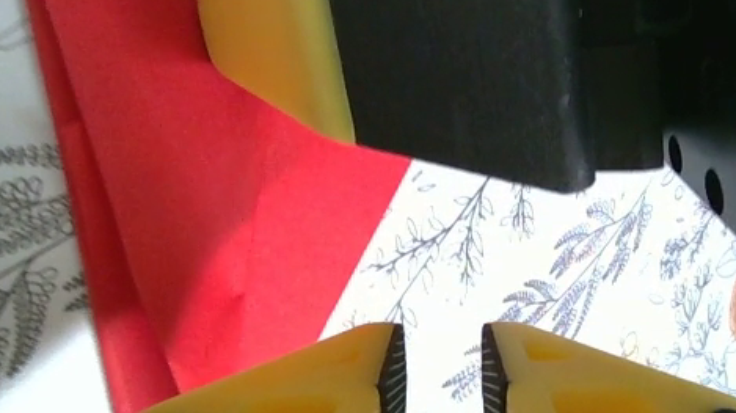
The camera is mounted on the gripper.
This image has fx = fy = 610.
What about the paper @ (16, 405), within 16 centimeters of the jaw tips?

Yes.

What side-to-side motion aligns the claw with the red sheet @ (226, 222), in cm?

Maybe 4.2 centimeters to the left.

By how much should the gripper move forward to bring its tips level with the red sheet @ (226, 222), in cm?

Around 2.9 centimeters forward.

